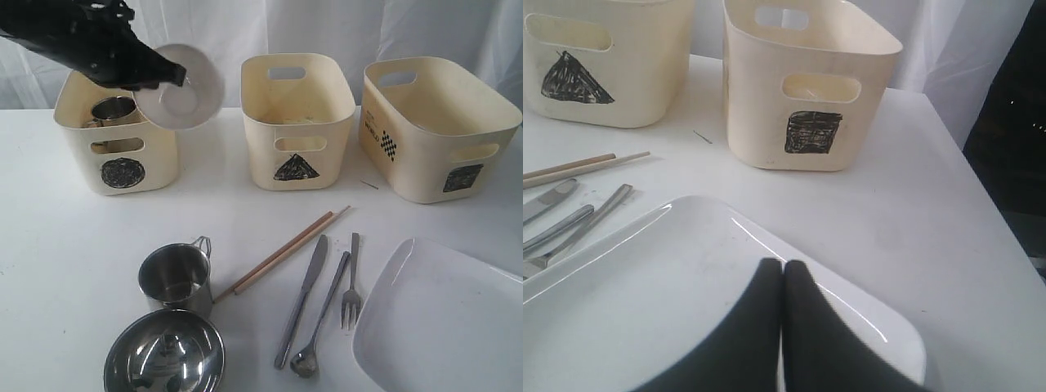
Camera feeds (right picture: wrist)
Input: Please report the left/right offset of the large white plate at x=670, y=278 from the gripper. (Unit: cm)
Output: left by 8.0 centimetres
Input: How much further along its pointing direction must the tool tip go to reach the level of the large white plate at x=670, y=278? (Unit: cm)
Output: 15.2 centimetres
